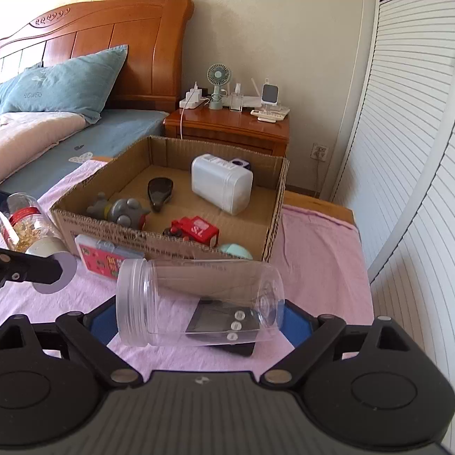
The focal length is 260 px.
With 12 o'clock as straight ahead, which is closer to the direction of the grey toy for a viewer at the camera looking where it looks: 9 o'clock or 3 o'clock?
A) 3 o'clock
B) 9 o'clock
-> B) 9 o'clock
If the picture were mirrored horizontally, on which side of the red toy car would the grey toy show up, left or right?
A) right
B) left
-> A) right
